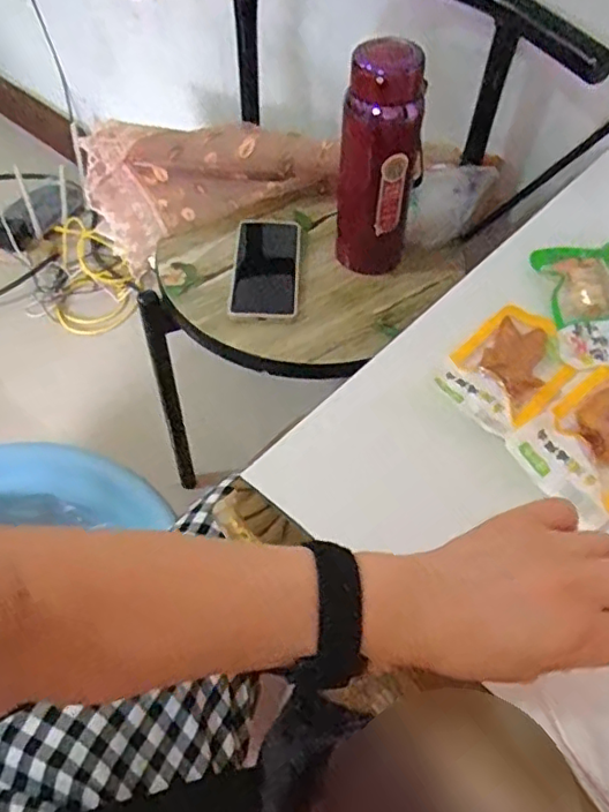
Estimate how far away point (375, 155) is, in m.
0.640
